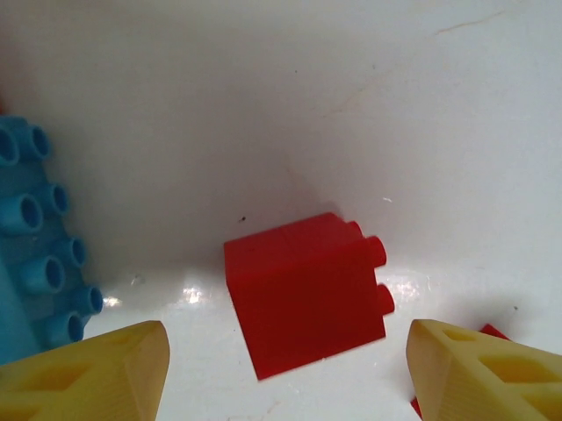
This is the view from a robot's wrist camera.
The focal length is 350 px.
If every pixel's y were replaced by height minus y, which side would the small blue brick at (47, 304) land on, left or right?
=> Left.
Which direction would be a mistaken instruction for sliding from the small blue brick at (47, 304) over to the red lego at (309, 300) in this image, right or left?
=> Left.
